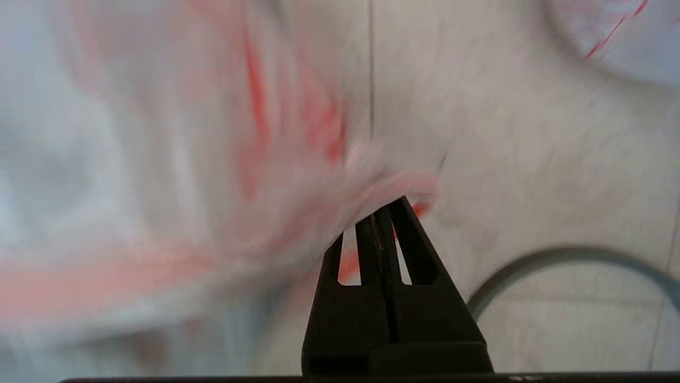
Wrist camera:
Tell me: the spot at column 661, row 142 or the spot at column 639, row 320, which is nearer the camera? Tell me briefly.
The spot at column 661, row 142, I think.
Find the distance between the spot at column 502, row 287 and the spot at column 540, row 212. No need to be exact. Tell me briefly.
Straight line: 89 mm.
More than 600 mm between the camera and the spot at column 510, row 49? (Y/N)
N
